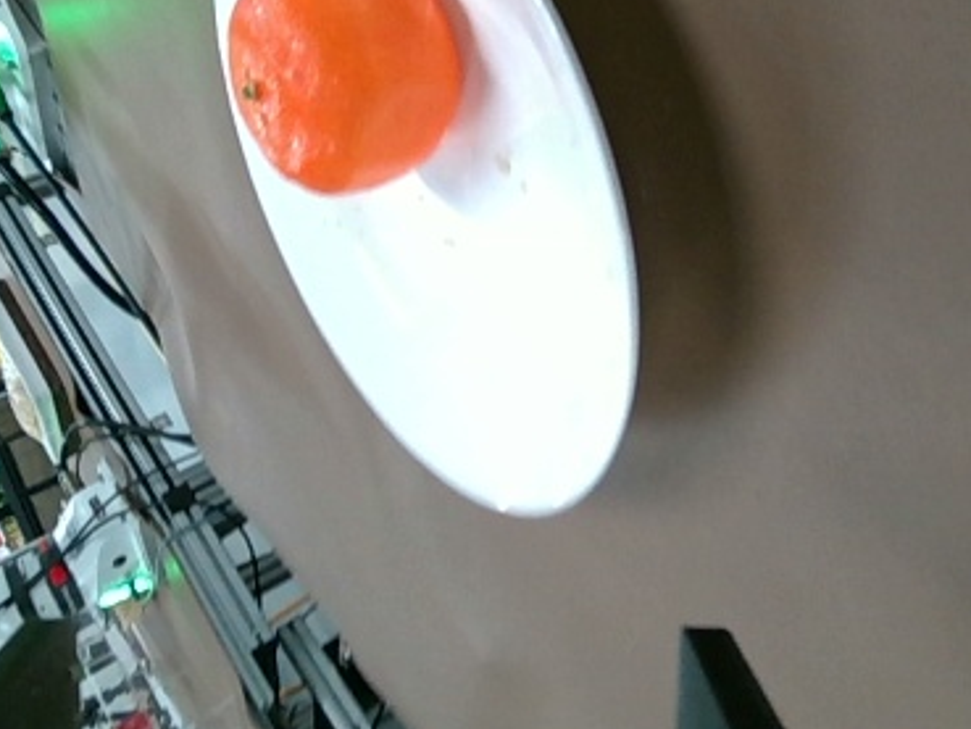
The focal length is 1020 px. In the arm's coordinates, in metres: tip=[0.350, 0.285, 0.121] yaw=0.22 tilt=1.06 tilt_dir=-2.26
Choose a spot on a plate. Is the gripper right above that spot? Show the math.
Plate: at (467, 288)
Going straight down, the gripper lands at: (856, 342)
Error right in the image ≈ -0.128 m
Error up in the image ≈ -0.065 m (measured parallel to the ground, though from here the point appears above the landing spot)
Image right, in the arm's axes = (cos(yaw), sin(yaw)) = (cos(0.22), sin(0.22)) = (0.976, 0.218)
Image up, in the arm's axes = (-sin(yaw), cos(yaw)) = (-0.218, 0.976)
Move = error right × image right + error up × image up = -0.128 × (0.976, 0.218) + (-0.065) × (-0.218, 0.976) = (-0.111, -0.091) m
New position = tip + move = (0.350, 0.285) + (-0.111, -0.091) = (0.239, 0.194) m
Length of the move = √((-0.111)² + (-0.091)²) = 0.144 m
Lined up (within 0.02 m)? 0.144 ≥ 0.02, so no
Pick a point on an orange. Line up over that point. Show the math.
Orange: at (346, 56)
Going straight down, the gripper lands at: (856, 342)
Error right in the image ≈ -0.142 m
Error up in the image ≈ 0.023 m
Image right, in the arm's axes = (cos(yaw), sin(yaw)) = (cos(0.22), sin(0.22)) = (0.976, 0.218)
Image up, in the arm's axes = (-sin(yaw), cos(yaw)) = (-0.218, 0.976)
Move = error right × image right + error up × image up = -0.142 × (0.976, 0.218) + 0.023 × (-0.218, 0.976) = (-0.144, -0.009) m
New position = tip + move = (0.350, 0.285) + (-0.144, -0.009) = (0.206, 0.276) m
Length of the move = √((-0.144)² + (-0.009)²) = 0.144 m
Lined up to begin with (within 0.02 m)? 0.144 ≥ 0.02, so no
